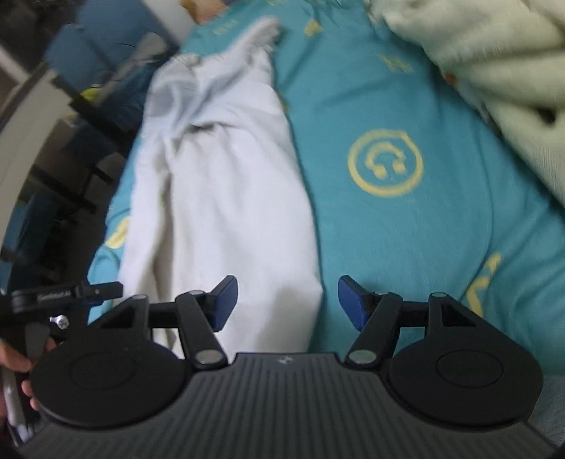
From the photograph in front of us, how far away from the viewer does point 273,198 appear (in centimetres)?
25.3

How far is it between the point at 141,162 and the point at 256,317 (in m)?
0.271

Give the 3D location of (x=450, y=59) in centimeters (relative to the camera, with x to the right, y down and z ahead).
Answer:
(14.9, -14.6, 17.1)

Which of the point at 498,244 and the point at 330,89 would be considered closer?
the point at 498,244

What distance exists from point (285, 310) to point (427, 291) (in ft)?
0.363

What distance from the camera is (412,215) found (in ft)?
0.657

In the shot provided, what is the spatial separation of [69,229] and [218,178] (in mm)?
1933

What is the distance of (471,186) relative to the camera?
0.192m

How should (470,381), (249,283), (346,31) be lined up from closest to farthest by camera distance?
1. (470,381)
2. (249,283)
3. (346,31)

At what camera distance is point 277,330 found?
195mm

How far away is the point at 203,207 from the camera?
290 mm

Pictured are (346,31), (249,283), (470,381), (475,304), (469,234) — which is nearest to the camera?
(470,381)

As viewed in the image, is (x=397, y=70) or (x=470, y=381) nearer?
(x=470, y=381)

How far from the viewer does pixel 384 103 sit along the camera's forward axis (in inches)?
10.58

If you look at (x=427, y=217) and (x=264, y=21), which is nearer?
(x=427, y=217)

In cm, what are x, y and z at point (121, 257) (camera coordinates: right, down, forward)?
(-24.2, 5.5, 32.7)

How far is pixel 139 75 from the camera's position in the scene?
0.850m

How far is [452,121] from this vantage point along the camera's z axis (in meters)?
0.233

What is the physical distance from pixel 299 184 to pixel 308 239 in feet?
0.185

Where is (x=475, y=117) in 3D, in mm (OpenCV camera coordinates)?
(211, -115, 221)

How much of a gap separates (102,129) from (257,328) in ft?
3.238

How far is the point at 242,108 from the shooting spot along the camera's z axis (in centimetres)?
29.7

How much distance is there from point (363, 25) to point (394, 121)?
11.35 inches
